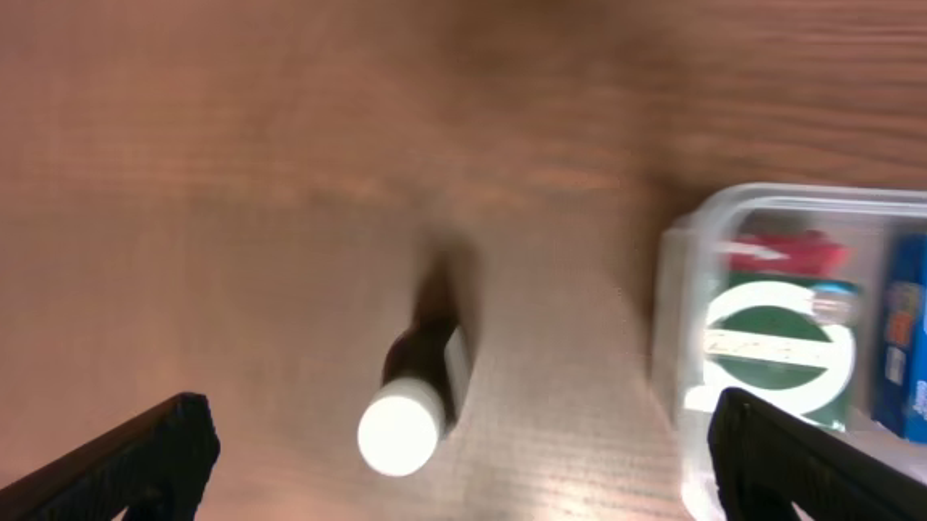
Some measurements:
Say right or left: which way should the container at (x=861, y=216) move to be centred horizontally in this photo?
Left
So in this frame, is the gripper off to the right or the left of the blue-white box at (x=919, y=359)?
Left
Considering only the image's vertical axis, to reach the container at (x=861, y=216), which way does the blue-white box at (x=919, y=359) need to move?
Up
